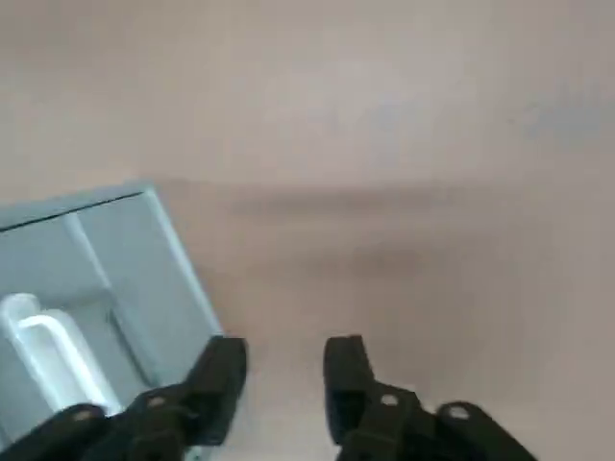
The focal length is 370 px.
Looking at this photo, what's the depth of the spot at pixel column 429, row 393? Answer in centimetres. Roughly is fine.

56 centimetres.

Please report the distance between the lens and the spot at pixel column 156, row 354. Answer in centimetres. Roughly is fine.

43 centimetres.

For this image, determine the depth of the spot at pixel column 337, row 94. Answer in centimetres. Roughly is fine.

47 centimetres.

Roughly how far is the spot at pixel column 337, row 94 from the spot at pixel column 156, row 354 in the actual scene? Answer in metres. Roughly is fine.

0.38 metres.

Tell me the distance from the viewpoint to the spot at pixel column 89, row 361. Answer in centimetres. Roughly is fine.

31 centimetres.

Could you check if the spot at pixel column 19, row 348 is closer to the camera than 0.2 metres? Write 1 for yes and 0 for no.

0

